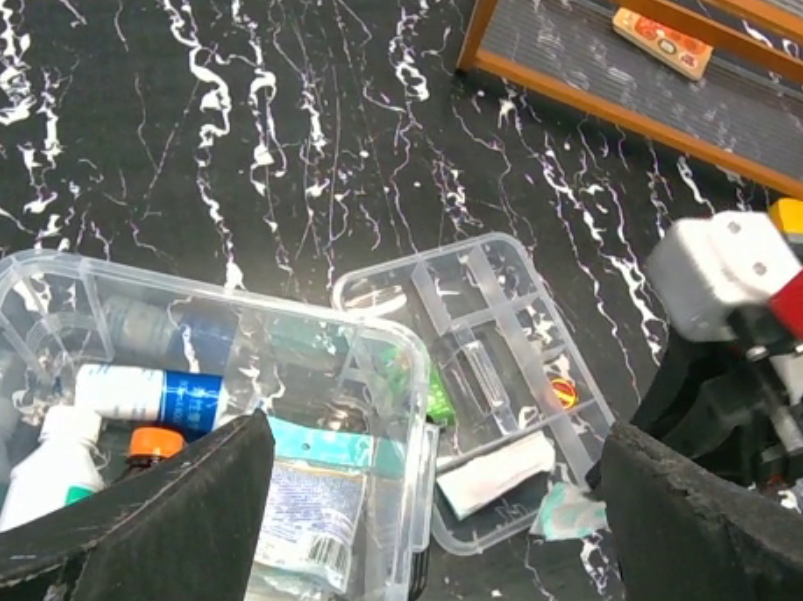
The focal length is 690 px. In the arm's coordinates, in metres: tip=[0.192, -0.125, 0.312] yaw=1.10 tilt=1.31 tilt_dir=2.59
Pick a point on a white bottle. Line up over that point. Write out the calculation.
White bottle: pixel (58, 473)
Going straight down, the gripper lands at: (304, 565)
Error right in the picture ≈ -0.131 m
Error up in the picture ≈ 0.043 m
Picture right, in the arm's axes = (cos(yaw), sin(yaw)) = (cos(1.10), sin(1.10)) = (0.454, 0.891)
Picture up, in the arm's axes = (-sin(yaw), cos(yaw)) = (-0.891, 0.454)
Move = error right * picture right + error up * picture up = -0.131 * (0.454, 0.891) + 0.043 * (-0.891, 0.454) = (-0.098, -0.097) m
Goal = tip + move = (0.192, -0.125) + (-0.098, -0.097) = (0.094, -0.222) m
Distance to move = sqrt((-0.098)^2 + (-0.097)^2) = 0.138 m
Lined up already (within 0.02 m)? 0.138 >= 0.02, so no
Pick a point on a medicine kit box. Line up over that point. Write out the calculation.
Medicine kit box: pixel (526, 416)
Going straight down, the gripper lands at: (304, 565)
Error right in the picture ≈ 0.157 m
Error up in the picture ≈ 0.117 m
Picture right, in the arm's axes = (cos(yaw), sin(yaw)) = (cos(1.10), sin(1.10)) = (0.454, 0.891)
Picture up, in the arm's axes = (-sin(yaw), cos(yaw)) = (-0.891, 0.454)
Move = error right * picture right + error up * picture up = 0.157 * (0.454, 0.891) + 0.117 * (-0.891, 0.454) = (-0.033, 0.193) m
Goal = tip + move = (0.192, -0.125) + (-0.033, 0.193) = (0.159, 0.068) m
Distance to move = sqrt((-0.033)^2 + 0.193^2) = 0.196 m
Lined up already (within 0.02 m)? 0.196 >= 0.02, so no
